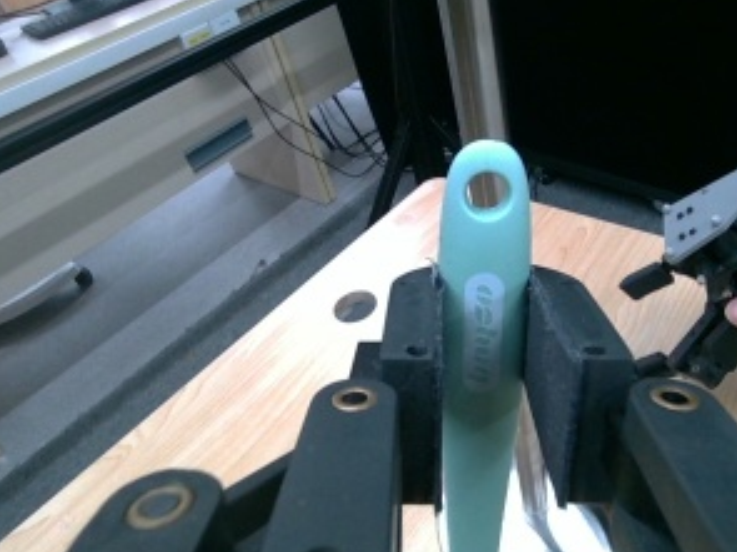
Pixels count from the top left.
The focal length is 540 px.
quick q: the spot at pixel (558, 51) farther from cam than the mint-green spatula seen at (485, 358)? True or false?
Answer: true
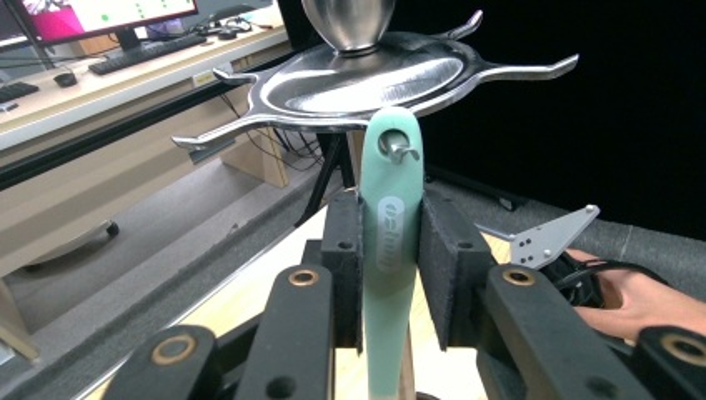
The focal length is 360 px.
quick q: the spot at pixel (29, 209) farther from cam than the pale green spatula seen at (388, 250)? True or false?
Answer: true
